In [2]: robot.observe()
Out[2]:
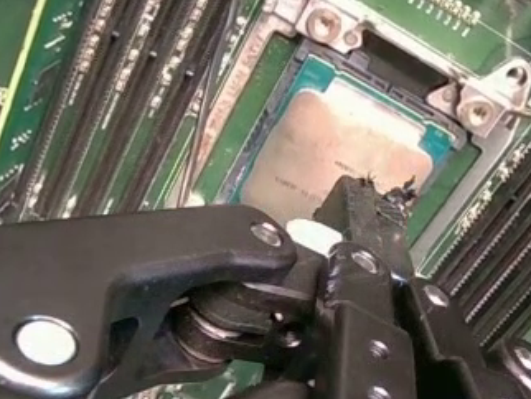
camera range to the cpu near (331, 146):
7 inches.
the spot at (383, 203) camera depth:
6 inches.
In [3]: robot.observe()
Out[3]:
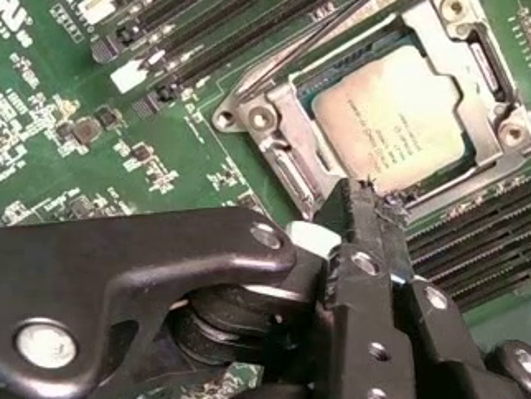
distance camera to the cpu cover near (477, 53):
8 inches.
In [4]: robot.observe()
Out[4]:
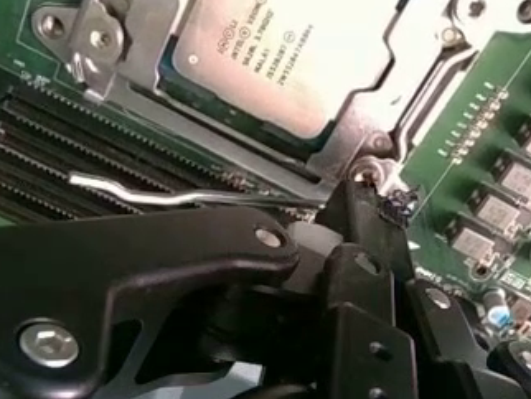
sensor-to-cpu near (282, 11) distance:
6 inches.
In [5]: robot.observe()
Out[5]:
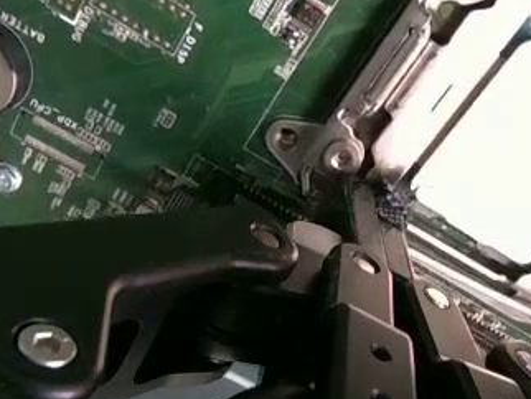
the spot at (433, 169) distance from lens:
6 inches.
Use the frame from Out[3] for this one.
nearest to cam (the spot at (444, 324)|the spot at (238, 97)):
The spot at (444, 324).
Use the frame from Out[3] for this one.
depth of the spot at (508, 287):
10 inches.
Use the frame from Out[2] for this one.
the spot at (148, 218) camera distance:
4 inches.
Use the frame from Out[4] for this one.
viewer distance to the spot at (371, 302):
4 inches.
